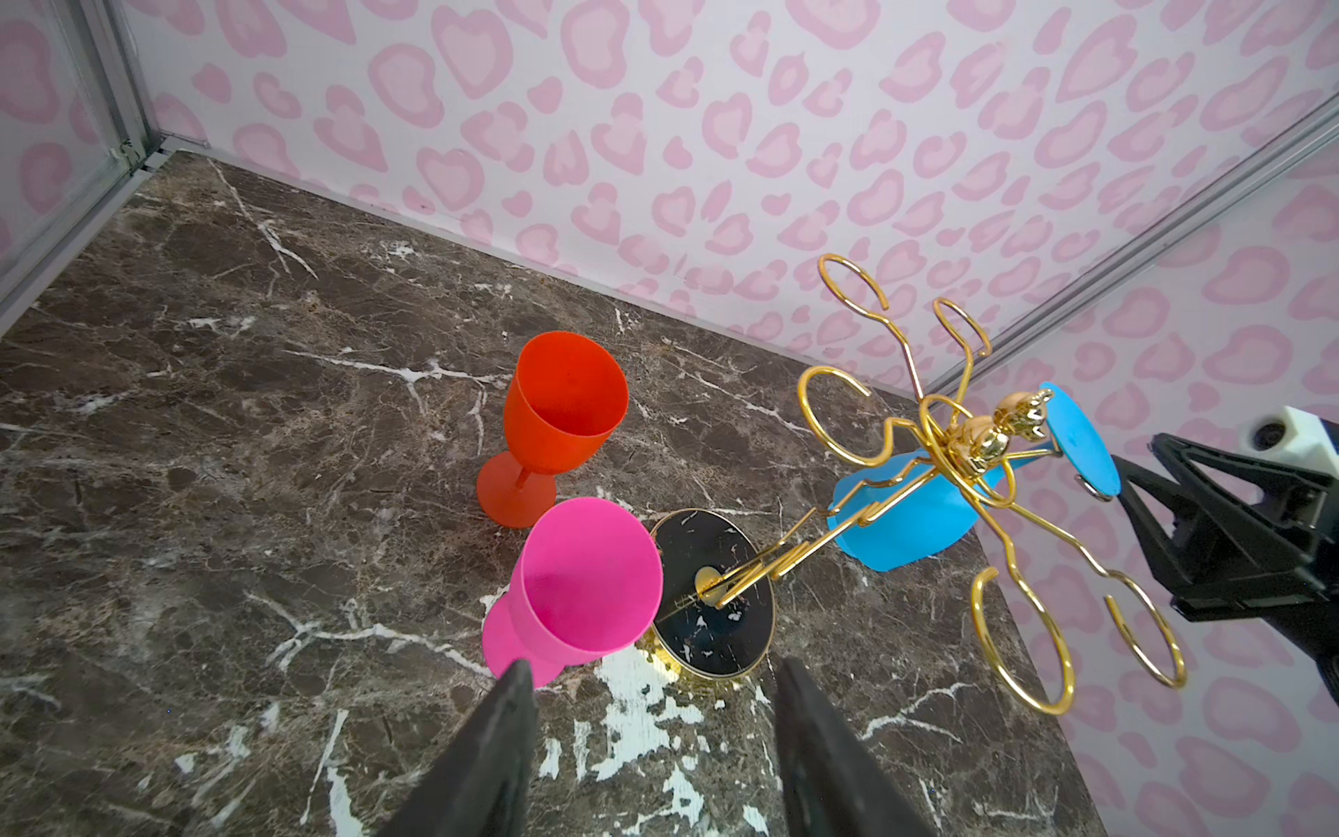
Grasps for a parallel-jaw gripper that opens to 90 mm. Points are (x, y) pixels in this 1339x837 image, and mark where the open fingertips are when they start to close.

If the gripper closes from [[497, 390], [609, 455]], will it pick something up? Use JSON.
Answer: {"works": true}

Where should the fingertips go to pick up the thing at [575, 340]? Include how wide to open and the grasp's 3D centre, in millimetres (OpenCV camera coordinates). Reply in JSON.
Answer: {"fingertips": [[507, 375], [616, 437]], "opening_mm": 90, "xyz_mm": [-66, -8, 349]}

